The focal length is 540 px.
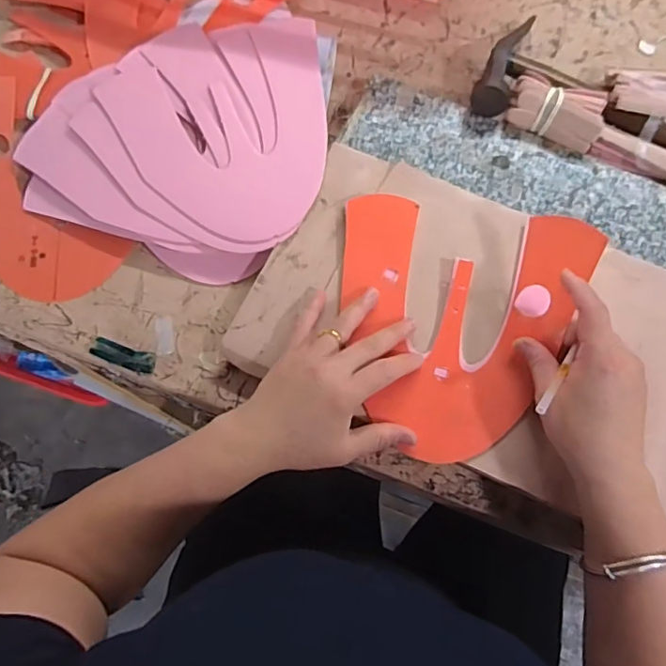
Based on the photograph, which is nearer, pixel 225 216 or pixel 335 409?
pixel 335 409

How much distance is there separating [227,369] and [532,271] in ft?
0.836

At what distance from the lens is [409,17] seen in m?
0.552

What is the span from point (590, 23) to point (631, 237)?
24.8 centimetres

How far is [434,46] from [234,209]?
0.272 meters

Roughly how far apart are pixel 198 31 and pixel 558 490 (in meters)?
0.513

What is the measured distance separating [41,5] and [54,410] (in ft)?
2.676

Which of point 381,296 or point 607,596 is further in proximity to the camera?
point 381,296

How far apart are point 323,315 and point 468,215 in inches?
6.12

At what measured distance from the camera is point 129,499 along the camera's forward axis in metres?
0.372

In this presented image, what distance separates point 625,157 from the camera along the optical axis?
1.612 ft

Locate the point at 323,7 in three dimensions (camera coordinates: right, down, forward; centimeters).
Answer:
(-0.9, -33.3, 55.2)

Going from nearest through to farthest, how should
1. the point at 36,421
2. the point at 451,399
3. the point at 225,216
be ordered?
the point at 451,399 → the point at 225,216 → the point at 36,421

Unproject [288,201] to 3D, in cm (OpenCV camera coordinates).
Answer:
(-3.8, -11.3, 46.6)

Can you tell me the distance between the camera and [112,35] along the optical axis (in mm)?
525

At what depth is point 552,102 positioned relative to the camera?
0.472 metres

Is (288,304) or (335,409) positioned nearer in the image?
(335,409)

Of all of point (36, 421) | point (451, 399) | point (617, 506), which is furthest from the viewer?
point (36, 421)

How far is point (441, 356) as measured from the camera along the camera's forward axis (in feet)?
1.405

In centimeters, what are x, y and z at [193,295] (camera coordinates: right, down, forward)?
(-12.0, -3.2, 46.8)

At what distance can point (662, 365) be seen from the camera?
42.6 centimetres

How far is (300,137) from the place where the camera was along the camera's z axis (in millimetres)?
481

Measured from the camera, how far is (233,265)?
467mm
